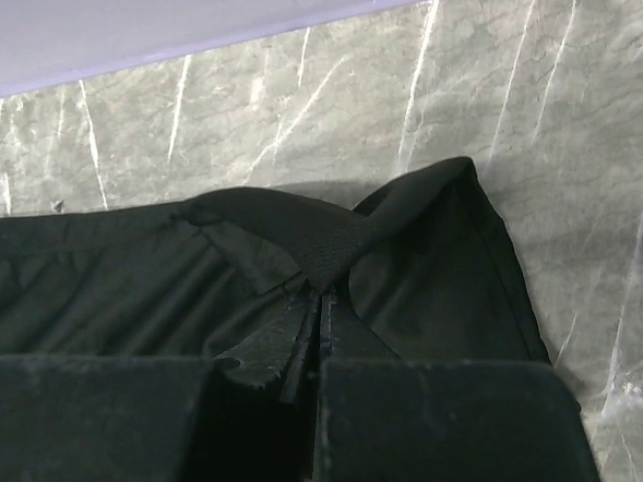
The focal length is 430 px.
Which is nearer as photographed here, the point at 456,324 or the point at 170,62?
the point at 456,324

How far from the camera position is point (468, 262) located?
0.21 m

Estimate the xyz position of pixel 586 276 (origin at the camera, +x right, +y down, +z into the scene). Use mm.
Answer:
(121, 16, 190)

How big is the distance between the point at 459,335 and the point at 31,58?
0.31 m

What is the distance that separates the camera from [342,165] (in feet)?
0.76

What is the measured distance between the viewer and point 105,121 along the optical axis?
294 mm

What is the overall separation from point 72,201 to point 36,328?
101mm

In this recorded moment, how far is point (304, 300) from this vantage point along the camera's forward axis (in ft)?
0.38

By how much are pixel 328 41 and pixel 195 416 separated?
22.8cm

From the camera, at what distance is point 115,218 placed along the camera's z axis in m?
0.30

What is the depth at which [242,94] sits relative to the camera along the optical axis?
250mm

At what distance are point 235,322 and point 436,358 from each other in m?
0.12

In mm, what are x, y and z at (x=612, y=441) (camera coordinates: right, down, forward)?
(134, 92, 193)

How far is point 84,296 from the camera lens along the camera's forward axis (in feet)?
1.02

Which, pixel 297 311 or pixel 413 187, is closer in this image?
pixel 297 311

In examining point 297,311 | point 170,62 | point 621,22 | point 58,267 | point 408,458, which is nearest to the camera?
point 408,458

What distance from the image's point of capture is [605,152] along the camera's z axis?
0.18 metres

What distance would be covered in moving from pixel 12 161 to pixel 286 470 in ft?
1.20

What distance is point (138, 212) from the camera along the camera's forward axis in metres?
0.29

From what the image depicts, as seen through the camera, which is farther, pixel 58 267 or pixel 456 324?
pixel 58 267

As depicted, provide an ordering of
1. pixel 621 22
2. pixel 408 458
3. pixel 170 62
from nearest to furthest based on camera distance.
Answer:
pixel 408 458 < pixel 621 22 < pixel 170 62

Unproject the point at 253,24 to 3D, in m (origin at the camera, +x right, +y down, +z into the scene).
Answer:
(-0.038, -0.121, 0.238)

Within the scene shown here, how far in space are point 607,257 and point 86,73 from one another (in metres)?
0.33
